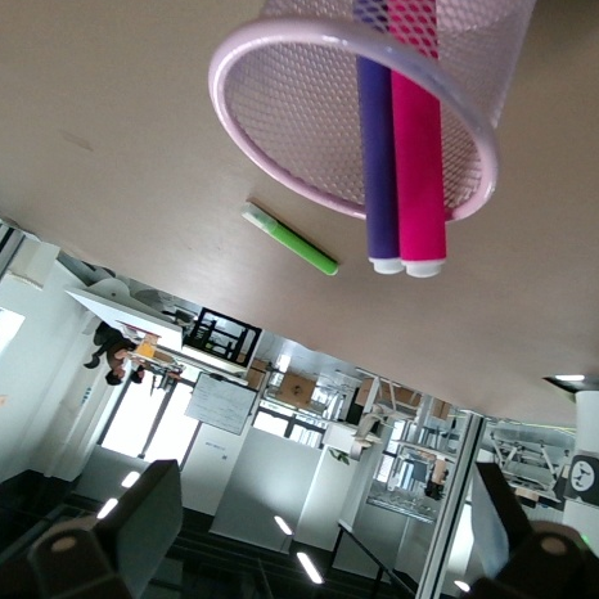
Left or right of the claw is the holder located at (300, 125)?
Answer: Left
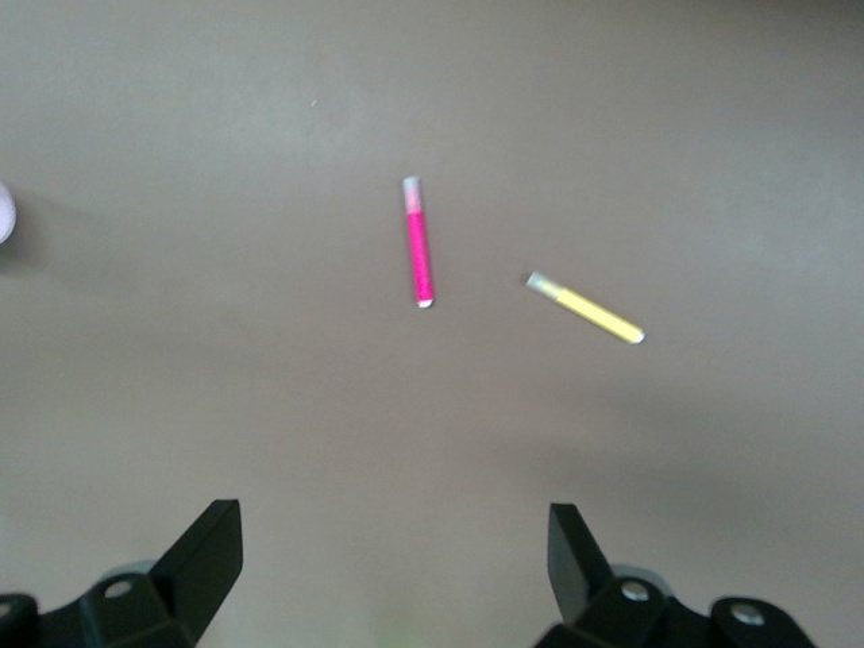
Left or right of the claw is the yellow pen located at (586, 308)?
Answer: Right
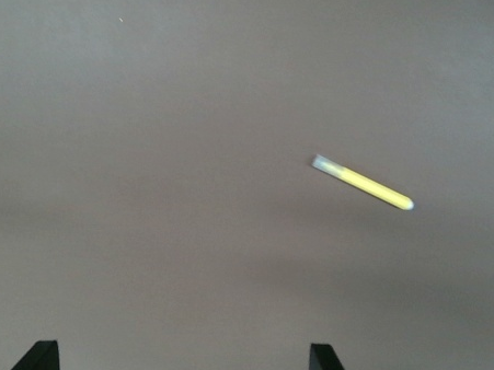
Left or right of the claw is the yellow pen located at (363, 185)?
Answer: Right
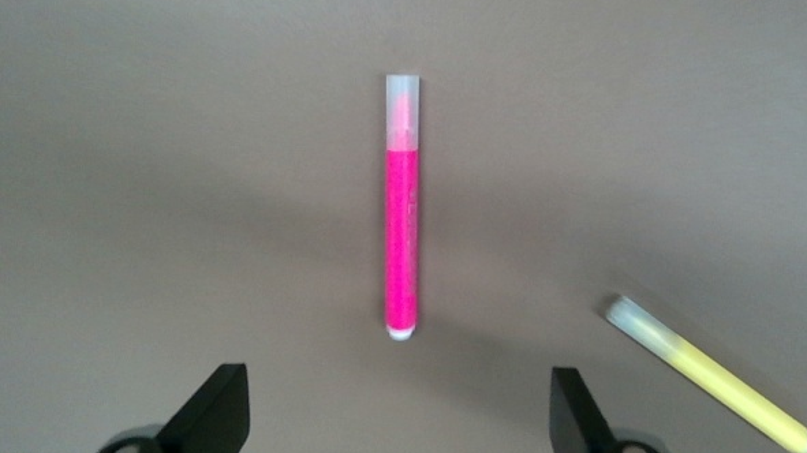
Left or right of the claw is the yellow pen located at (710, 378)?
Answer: Right
